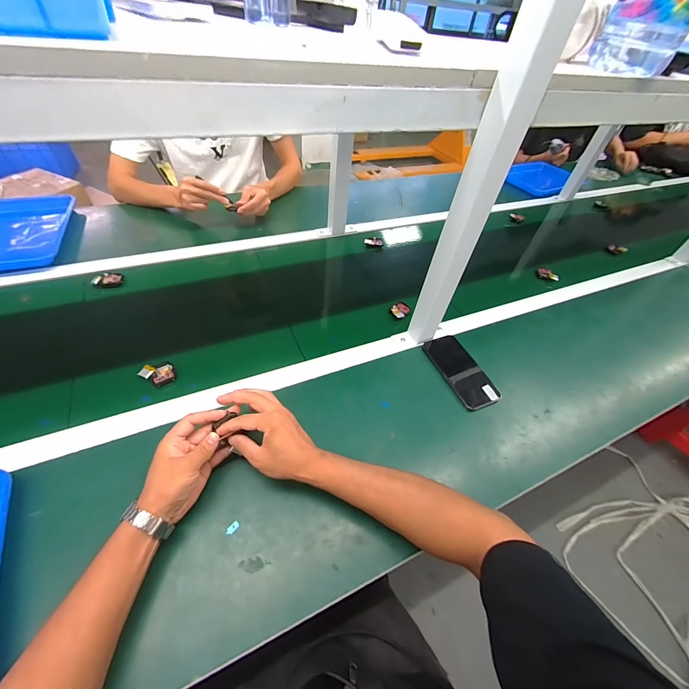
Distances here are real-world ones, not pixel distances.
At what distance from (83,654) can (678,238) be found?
151.6 centimetres

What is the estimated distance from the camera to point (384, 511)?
36.6cm

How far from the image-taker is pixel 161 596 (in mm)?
340

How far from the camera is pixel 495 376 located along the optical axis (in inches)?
23.11

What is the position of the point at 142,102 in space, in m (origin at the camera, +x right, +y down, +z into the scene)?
(-0.158, -0.190, 0.242)

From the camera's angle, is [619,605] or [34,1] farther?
[619,605]

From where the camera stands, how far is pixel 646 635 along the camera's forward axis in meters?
0.859

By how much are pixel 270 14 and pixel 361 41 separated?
130mm

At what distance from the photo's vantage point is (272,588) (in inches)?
14.07

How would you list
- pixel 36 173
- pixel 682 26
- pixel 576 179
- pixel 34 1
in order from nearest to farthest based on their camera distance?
pixel 34 1, pixel 682 26, pixel 576 179, pixel 36 173

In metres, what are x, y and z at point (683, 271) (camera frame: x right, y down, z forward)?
(0.922, -0.200, 0.841)

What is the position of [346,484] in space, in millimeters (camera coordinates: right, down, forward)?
(3, 169, 374)

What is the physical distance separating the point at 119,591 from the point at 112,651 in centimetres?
5.1

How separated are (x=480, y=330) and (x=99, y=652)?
2.297ft

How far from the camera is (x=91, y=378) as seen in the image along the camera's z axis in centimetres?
50.0

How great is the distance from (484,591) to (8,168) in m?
2.975

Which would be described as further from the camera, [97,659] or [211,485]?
[211,485]

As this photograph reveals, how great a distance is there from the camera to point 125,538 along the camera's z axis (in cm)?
32.3

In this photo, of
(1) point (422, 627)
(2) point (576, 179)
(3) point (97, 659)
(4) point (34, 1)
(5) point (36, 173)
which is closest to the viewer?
(4) point (34, 1)

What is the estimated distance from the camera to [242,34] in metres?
0.401

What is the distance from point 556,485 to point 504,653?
0.967 meters

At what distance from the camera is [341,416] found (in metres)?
0.506

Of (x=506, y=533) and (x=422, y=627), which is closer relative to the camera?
(x=506, y=533)
